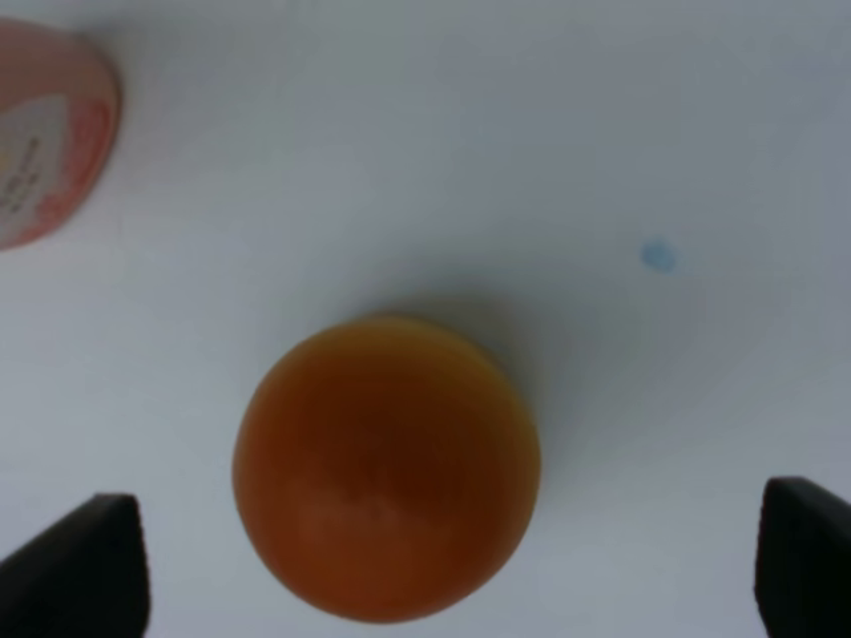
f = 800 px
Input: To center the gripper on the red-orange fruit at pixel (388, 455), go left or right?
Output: To line up with the red-orange fruit at pixel (388, 455), the gripper must shift left.
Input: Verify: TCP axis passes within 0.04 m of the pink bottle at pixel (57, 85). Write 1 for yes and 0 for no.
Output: 0
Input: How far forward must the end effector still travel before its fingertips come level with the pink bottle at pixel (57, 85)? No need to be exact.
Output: The pink bottle at pixel (57, 85) lies ahead of the gripper tips, along the gripper axis, by 8 cm.
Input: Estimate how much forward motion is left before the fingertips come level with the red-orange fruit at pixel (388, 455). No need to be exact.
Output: The gripper's remaining advance to be level with the red-orange fruit at pixel (388, 455) is 4 cm.
